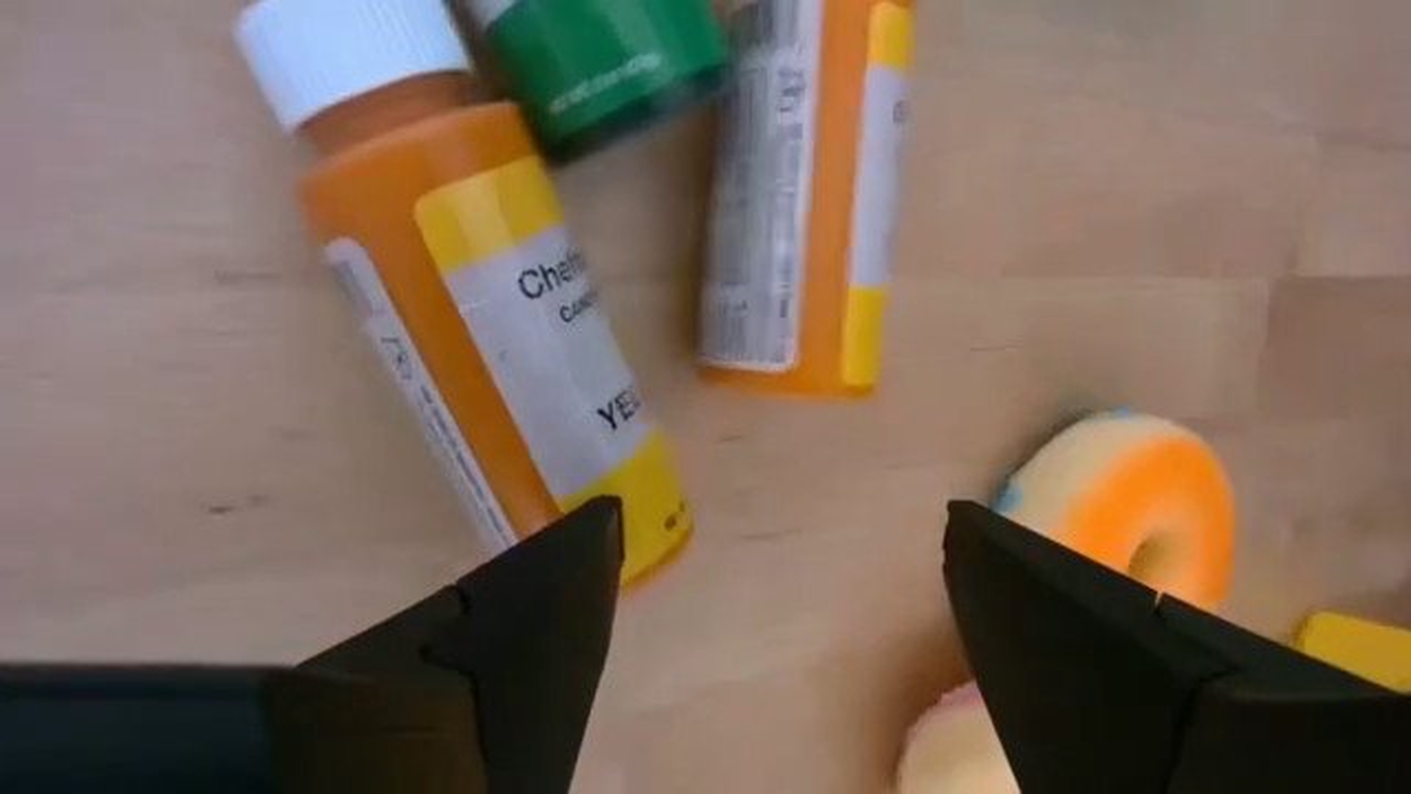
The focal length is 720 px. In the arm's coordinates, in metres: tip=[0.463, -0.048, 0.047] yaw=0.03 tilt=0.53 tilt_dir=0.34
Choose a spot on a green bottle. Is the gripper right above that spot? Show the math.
Green bottle: pixel (609, 62)
Spot straight below the gripper: (651, 458)
Error right in the picture ≈ -0.018 m
Error up in the picture ≈ 0.069 m
Picture right, in the arm's axes = (cos(yaw), sin(yaw)) = (cos(0.03), sin(0.03)) = (1.000, 0.030)
Picture up, in the arm's axes = (-sin(yaw), cos(yaw)) = (-0.030, 1.000)
Move = error right * picture right + error up * picture up = -0.018 * (1.000, 0.030) + 0.069 * (-0.030, 1.000) = (-0.020, 0.068) m
Goal = tip + move = (0.463, -0.048) + (-0.020, 0.068) = (0.443, 0.020) m
Distance to move = sqrt((-0.020)^2 + 0.068^2) = 0.071 m
Lined up (within 0.02 m)? 0.071 >= 0.02, so no
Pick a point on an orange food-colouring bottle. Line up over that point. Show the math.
Orange food-colouring bottle: pixel (453, 254)
Spot straight below the gripper: (651, 458)
Error right in the picture ≈ -0.042 m
Error up in the picture ≈ 0.041 m
Picture right, in the arm's axes = (cos(yaw), sin(yaw)) = (cos(0.03), sin(0.03)) = (1.000, 0.030)
Picture up, in the arm's axes = (-sin(yaw), cos(yaw)) = (-0.030, 1.000)
Move = error right * picture right + error up * picture up = -0.042 * (1.000, 0.030) + 0.041 * (-0.030, 1.000) = (-0.043, 0.040) m
Goal = tip + move = (0.463, -0.048) + (-0.043, 0.040) = (0.420, -0.008) m
Distance to move = sqrt((-0.043)^2 + 0.040^2) = 0.059 m
Lined up already (within 0.02 m)? 0.059 >= 0.02, so no
